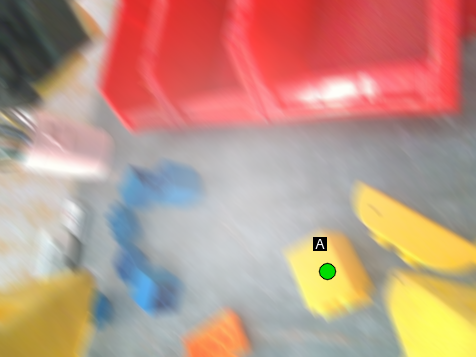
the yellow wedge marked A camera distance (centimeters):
16.9
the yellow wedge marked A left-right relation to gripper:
right
